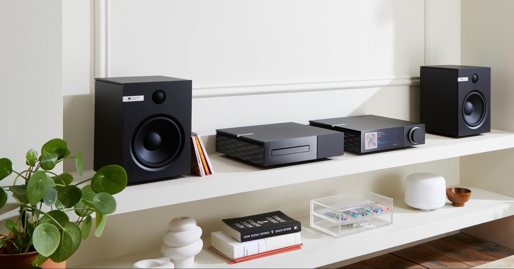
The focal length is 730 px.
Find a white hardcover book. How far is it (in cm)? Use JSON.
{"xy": [251, 246], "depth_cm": 228.8}
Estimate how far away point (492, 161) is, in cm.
299.3
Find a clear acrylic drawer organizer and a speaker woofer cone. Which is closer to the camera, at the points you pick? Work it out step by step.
Clear acrylic drawer organizer: at (350, 213), depth: about 249.5 cm
Speaker woofer cone: at (157, 141), depth: about 212.5 cm
Depths: 212.5 < 249.5
Closer: speaker woofer cone
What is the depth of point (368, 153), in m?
2.504
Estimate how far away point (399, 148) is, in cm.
258.0
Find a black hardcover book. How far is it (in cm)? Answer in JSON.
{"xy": [260, 226], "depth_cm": 235.0}
